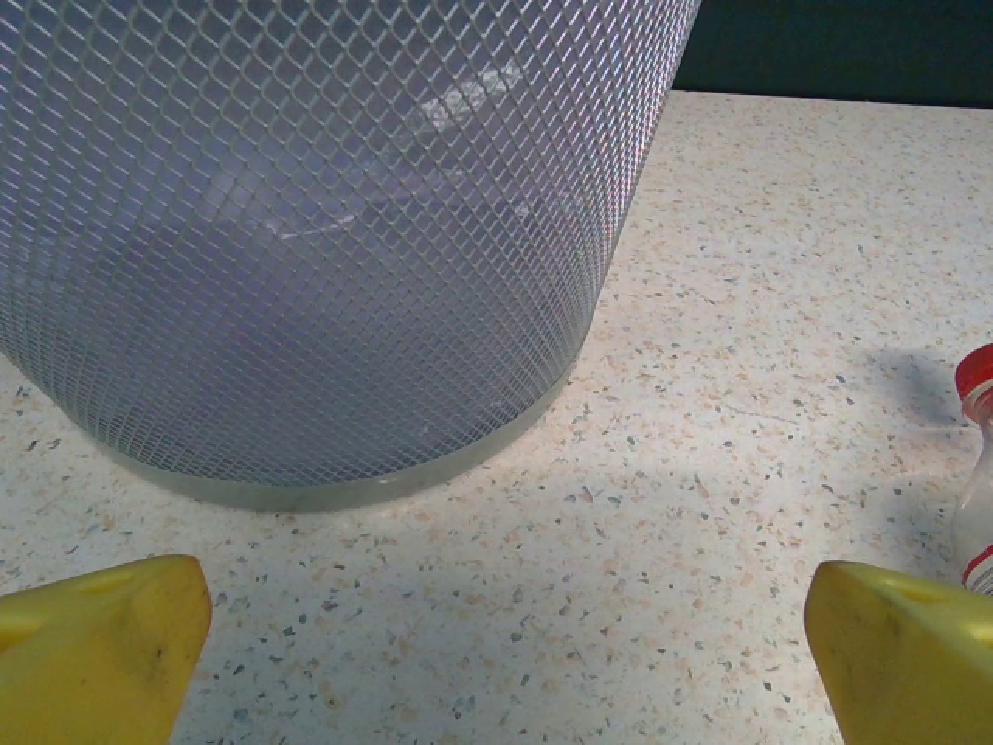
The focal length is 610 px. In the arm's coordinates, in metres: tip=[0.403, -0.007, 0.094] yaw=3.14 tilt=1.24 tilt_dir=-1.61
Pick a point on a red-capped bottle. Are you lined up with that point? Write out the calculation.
Red-capped bottle: at (981, 520)
Where the gripper would land if it went straight down: (474, 729)
Offset right in the image: about 0.159 m
Offset up in the image: about 0.059 m
Image right, in the arm's axes = (cos(yaw), sin(yaw)) = (cos(3.14), sin(3.14)) = (-1.000, 0.002)
Image up, in the arm's axes = (-sin(yaw), cos(yaw)) = (-0.002, -1.000)
Move = offset right * image right + offset up * image up = 0.159 * (-1.000, 0.002) + 0.059 * (-0.002, -1.000) = (-0.159, -0.059) m
Goal = tip + move = (0.403, -0.007) + (-0.159, -0.059) = (0.244, -0.066) m
Length of the move = sqrt((-0.159)^2 + (-0.059)^2) = 0.170 m
Lined up (within 0.02 m)? 0.170 >= 0.02, so no
